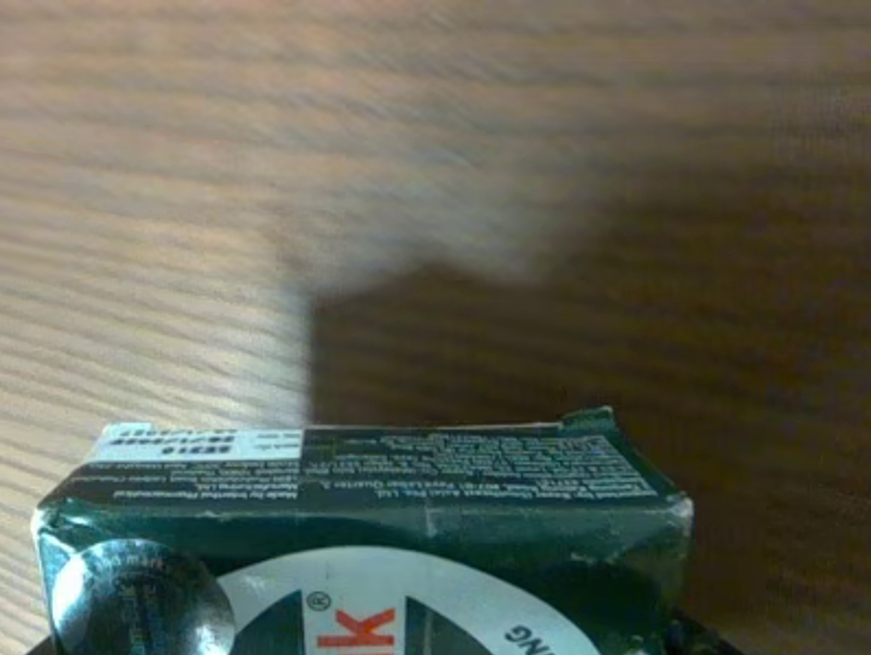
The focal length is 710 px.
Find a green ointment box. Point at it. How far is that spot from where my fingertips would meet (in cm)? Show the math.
Where the fingertips would meet: at (338, 652), depth ~ 9.5 cm
Green ointment box: at (357, 601), depth ~ 6.8 cm
Ahead = object depth - fingertip depth = 6.8 - 9.5 = -2.7 cm
Right of the fingertips ~ 0.2 cm
Down from the fingertips ~ -1.5 cm
Straight-line distance = sqrt(ahead**2 + right**2 + down**2) = sqrt((-2.7)**2 + 0.2**2 + (-1.5)**2) = 3.1 cm
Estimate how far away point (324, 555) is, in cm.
6.7
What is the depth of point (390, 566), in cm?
6.7
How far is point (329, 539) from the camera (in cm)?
6.7
